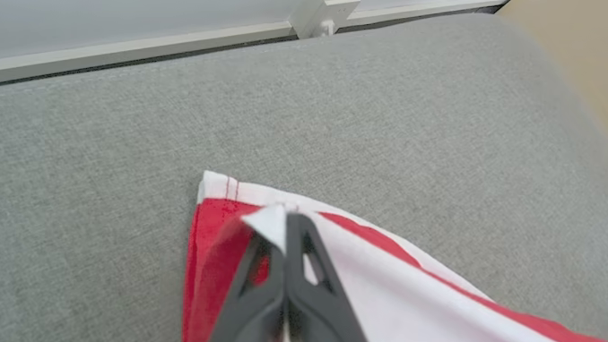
Which of the spot at (596,260) and the spot at (293,154) is the camera farther from?
a: the spot at (293,154)
b: the spot at (596,260)
Answer:
b
what is distance of the spot at (54,192) to the camera
a: 7in
b: 2in
c: 4in
Answer:
a
How far is the spot at (377,194) from me, looking through this camera?
a: 39in
b: 21in
c: 11in
d: 6in
Answer:
c
Which would the camera see as farther away: the spot at (452,115) or the spot at (179,270)?
a: the spot at (452,115)
b: the spot at (179,270)
Answer:
a
depth from camera for the spot at (3,149)
a: 11in
b: 7in
Answer:
b
How far apart, point to point, are the spot at (54,192) and the spot at (3,149)?
a: 2in
b: 4in
c: 3in
d: 1in
Answer:
d
The spot at (179,270) and the spot at (377,194): distance?
a: 5in
b: 9in
c: 3in
Answer:
a
